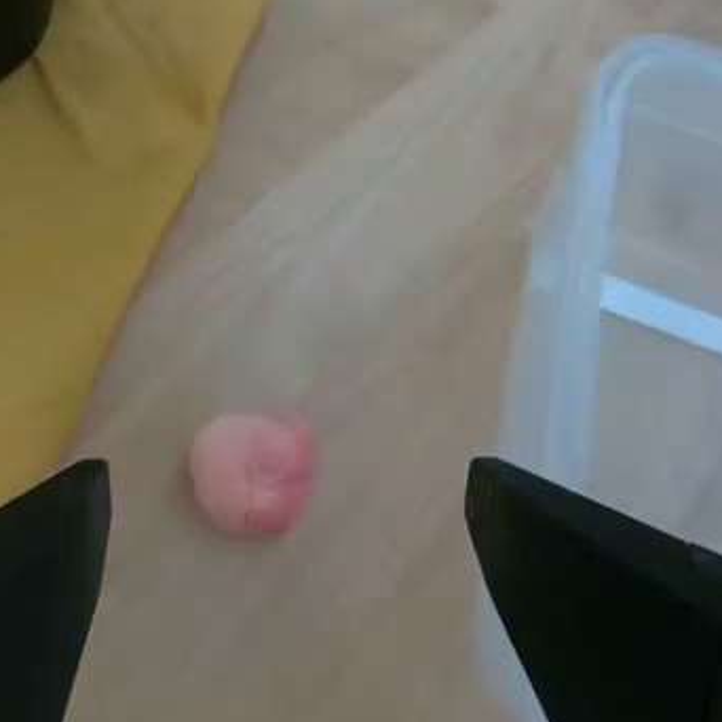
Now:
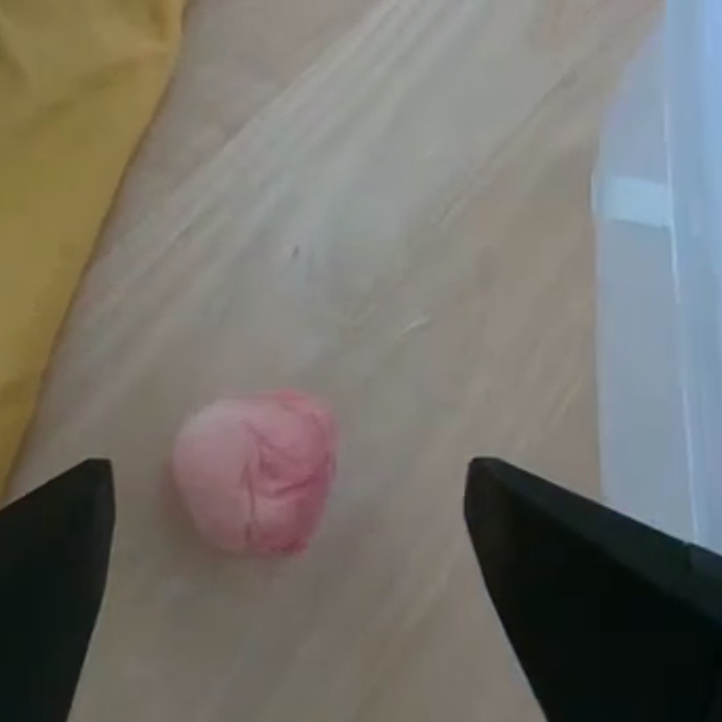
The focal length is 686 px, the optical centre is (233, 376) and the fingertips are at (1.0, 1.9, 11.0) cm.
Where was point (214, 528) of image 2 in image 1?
[218, 510]
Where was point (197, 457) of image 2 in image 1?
[209, 453]
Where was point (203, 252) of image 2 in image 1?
[222, 299]
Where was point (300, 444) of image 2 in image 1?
[290, 449]
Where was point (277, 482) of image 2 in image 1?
[270, 477]
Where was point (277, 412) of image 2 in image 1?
[273, 425]
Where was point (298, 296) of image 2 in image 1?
[296, 338]
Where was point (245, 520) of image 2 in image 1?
[244, 505]
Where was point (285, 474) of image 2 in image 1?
[277, 471]
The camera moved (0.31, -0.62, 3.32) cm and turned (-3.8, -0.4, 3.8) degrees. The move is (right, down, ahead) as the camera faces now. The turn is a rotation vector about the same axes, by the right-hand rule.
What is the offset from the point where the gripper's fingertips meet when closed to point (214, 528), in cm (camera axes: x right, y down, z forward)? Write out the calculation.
Match in image 1: (218, 510)
Lens distortion: small
Without the rotation = (218, 510) rotated by (3.8, 0.4, -3.8) degrees = (230, 464)
Disparity in y = 464 - 528 = -64 px
Pixels from centre = 464 - 376 = 88 px
Depth = (focal length · move down - pixels from centre · move ahead) / disparity = (686 · (-0.62) - 88 · 3.32) / (-64) = (-425.32 - 292.16) / (-64) = -717.48 / (-64) = 11.2 cm
Right of the camera = (x - centre x) · depth / focal length = (214 - 233) · 11.2 / 686 = -0.3 cm
Down from the camera = (y - centre y) · depth / focal length = (528 - 376) · 11.2 / 686 = 2.5 cm
From the fingertips = (right, down, depth) - fingertips = (-0.3, 2.5, 11.2) - (1.0, 1.9, 11.0) = (-1.3, 0.6, 0.2) cm
Would the fingertips close on that exact spot? yes
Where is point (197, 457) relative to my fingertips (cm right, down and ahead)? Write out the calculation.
Match in image 1: (209, 453)
Lens distortion: small
Without the rotation = (209, 453) rotated by (3.8, 0.4, -3.8) degrees = (218, 408)
Disparity in y = 408 - 457 = -49 px
Pixels from centre = 408 - 376 = 32 px
Depth = (focal length · move down - pixels from centre · move ahead) / disparity = (686 · (-0.62) - 32 · 3.32) / (-49) = (-425.32 - 106.24) / (-49) = -531.56 / (-49) = 10.8 cm
Right of the camera = (x - centre x) · depth / focal length = (197 - 233) · 10.8 / 686 = -0.6 cm
Down from the camera = (y - centre y) · depth / focal length = (457 - 376) · 10.8 / 686 = 1.3 cm
From the fingertips = (right, down, depth) - fingertips = (-0.6, 1.3, 10.8) - (1.0, 1.9, 11.0) = (-1.6, -0.6, -0.2) cm
Would the fingertips close on that exact spot? yes
